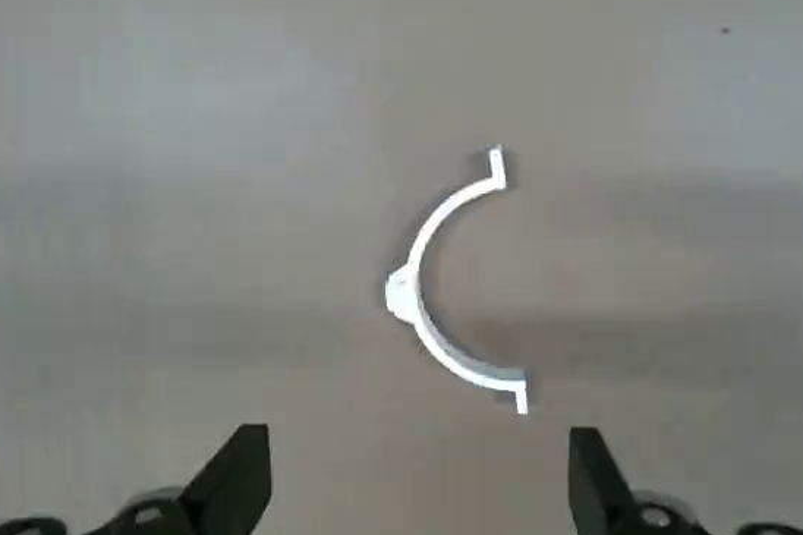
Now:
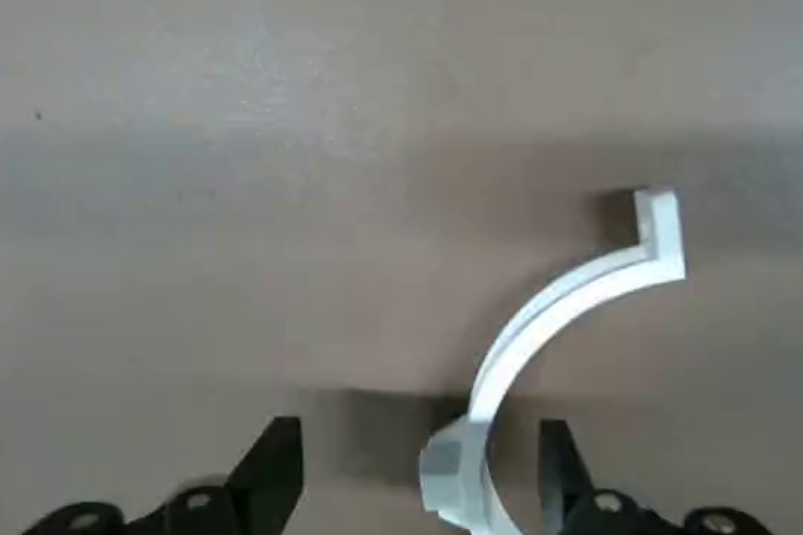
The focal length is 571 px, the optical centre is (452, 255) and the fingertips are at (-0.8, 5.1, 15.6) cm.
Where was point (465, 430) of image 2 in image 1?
[404, 267]
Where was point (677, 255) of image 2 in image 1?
[502, 175]
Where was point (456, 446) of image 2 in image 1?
[403, 282]
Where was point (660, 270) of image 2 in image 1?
[494, 183]
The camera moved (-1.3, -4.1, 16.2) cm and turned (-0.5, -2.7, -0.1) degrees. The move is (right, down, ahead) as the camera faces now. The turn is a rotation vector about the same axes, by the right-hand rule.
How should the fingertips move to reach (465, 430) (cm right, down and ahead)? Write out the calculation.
In image 1: (404, 267)
Lens distortion: small
Without the rotation = (404, 267) rotated by (0.5, 2.7, 0.1) degrees = (431, 262)
Shift in y = 262 - 430 = -168 px
Pixels from centre = 262 - 255 = 7 px
Depth = (focal length × move down - pixels from centre × move ahead) / shift = (571 × (-4.1) - 7 × 16.2) / (-168) = (-2341.1 - 113.4) / (-168) = -2454.5 / (-168) = 14.6 cm
Right of the camera = (x - centre x) × depth / focal length = (465 - 452) × 14.6 / 571 = 0.3 cm
Down from the camera = (y - centre y) × depth / focal length = (430 - 255) × 14.6 / 571 = 4.5 cm
From the fingertips = (right, down, depth) - fingertips = (0.3, 4.5, 14.6) - (-0.8, 5.1, 15.6) = (1.1, -0.6, -1.0) cm
Between the fingers? yes
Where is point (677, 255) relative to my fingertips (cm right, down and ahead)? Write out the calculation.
In image 1: (502, 175)
Lens distortion: small
Without the rotation = (502, 175) rotated by (0.5, 2.7, 0.1) degrees = (529, 170)
Shift in x = 529 - 677 = -148 px
Pixels from centre = 529 - 452 = 77 px
Depth = (focal length × move right - pixels from centre × move ahead) / shift = (571 × (-1.3) - 77 × 16.2) / (-148) = (-742.3 - 1247.4) / (-148) = -1989.7 / (-148) = 13.4 cm
Right of the camera = (x - centre x) × depth / focal length = (677 - 452) × 13.4 / 571 = 5.3 cm
Down from the camera = (y - centre y) × depth / focal length = (255 - 255) × 13.4 / 571 = 0.0 cm
From the fingertips = (right, down, depth) - fingertips = (5.3, 0.0, 13.4) - (-0.8, 5.1, 15.6) = (6.1, -5.1, -2.2) cm
Between the fingers? no
